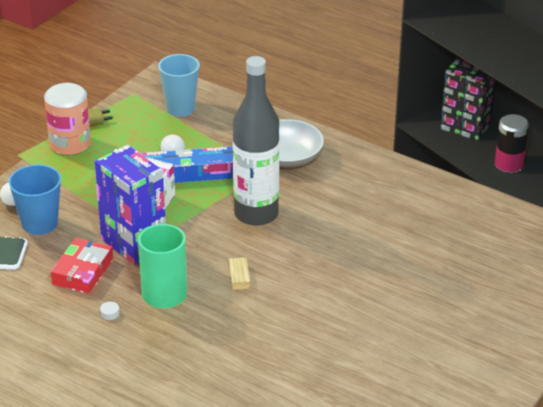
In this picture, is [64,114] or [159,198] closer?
[159,198]

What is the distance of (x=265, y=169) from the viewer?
2.463m

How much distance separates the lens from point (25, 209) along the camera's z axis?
247.1 centimetres

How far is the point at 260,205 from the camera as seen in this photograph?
2.506 m

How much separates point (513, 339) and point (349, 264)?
0.302m

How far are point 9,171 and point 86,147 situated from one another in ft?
0.468

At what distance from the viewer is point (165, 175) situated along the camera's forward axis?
2533 millimetres

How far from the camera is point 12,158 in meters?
3.990

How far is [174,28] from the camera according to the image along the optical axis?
4511mm

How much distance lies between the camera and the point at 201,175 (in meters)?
2.621

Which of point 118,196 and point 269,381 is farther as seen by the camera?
point 118,196

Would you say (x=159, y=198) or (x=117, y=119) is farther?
(x=117, y=119)

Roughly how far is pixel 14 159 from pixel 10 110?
23.3 centimetres

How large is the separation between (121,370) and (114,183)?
1.008ft

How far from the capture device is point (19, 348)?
2294 mm

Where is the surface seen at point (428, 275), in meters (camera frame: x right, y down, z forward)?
(0.252, 0.117, 2.430)

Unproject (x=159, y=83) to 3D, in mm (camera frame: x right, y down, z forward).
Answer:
(-214, -228, 2871)

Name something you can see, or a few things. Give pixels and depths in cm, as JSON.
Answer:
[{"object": "ball", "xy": [172, 143], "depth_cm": 265.0}, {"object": "cup", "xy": [36, 197], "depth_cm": 244.7}]
